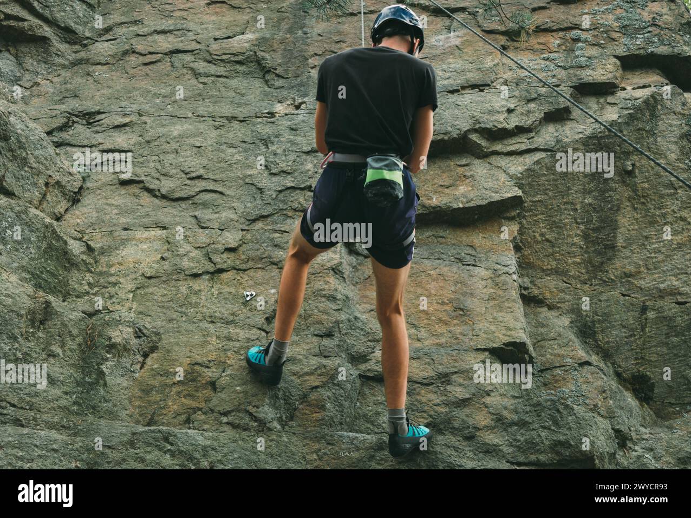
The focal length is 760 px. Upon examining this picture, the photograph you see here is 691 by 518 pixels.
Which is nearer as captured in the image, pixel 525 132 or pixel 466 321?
pixel 466 321

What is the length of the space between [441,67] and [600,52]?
149 cm

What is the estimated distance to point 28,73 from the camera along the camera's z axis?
7.63 m

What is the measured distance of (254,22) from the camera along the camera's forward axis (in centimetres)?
815

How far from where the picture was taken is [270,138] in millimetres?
6755

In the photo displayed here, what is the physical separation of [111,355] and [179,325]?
53cm

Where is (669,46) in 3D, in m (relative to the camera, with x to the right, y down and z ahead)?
(3.04, -2.00, 7.14)

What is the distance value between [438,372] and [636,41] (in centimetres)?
404

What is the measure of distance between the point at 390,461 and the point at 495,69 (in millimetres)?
4141

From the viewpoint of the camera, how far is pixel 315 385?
4.95 m

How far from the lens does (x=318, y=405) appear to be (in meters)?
4.86

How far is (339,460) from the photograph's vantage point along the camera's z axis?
4.50m

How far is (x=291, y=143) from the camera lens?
6.68 m

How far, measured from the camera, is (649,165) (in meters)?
6.42

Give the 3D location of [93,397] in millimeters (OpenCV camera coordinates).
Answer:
(-1558, 853, 4694)

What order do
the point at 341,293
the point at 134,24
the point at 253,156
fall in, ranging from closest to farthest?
the point at 341,293 → the point at 253,156 → the point at 134,24

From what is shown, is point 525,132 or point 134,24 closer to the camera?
point 525,132

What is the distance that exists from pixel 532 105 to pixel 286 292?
11.2 ft

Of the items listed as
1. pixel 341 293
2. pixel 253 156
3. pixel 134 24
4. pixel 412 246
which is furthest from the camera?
pixel 134 24

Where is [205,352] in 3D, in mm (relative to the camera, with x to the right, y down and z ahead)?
(-945, 632, 5129)

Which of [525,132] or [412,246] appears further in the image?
[525,132]

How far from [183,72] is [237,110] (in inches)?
34.5

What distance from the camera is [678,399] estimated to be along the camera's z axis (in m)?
5.57
